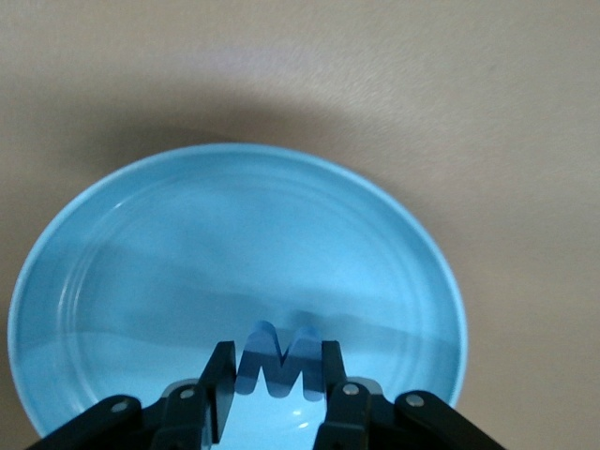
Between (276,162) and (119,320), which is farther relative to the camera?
(119,320)

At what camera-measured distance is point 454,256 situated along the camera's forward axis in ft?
0.568

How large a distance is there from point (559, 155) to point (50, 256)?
0.225 meters

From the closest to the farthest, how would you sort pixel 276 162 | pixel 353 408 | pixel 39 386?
pixel 353 408 → pixel 276 162 → pixel 39 386

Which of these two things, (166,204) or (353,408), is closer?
(353,408)

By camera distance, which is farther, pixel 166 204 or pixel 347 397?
pixel 166 204

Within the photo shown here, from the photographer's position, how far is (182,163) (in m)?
0.141

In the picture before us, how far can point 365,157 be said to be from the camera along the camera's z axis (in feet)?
0.522

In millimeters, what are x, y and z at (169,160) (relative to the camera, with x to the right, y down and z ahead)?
(-50, -25, 137)

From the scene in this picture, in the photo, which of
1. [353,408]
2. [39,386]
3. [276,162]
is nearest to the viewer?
[353,408]

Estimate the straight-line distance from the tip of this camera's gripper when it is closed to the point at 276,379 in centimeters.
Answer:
2.2

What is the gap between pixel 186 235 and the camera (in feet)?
0.527

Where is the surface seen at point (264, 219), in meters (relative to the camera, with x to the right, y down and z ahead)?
(-0.016, -0.003, 0.160)

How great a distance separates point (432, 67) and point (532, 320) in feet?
0.444

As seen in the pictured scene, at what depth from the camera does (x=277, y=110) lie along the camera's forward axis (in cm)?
15.2

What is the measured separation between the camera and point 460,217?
0.168 meters

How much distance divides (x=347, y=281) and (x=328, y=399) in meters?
0.058

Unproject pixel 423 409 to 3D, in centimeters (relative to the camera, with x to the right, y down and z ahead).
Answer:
(3.5, 5.2, 10.3)

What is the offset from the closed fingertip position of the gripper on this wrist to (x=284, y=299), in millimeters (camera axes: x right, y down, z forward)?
(3, -25, 7)

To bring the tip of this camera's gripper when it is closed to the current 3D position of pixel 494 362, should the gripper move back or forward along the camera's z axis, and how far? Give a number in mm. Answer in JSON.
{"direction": "forward", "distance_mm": 27}

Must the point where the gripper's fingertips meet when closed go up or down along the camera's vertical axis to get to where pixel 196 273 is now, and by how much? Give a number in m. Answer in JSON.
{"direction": "up", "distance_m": 0.038}

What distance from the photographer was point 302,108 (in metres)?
0.152

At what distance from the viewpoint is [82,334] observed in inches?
6.67

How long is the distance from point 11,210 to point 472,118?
0.206 meters

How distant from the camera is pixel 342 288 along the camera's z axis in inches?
6.69

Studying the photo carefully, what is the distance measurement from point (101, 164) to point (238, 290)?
3.19 inches

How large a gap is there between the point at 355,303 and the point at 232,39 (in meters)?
0.126
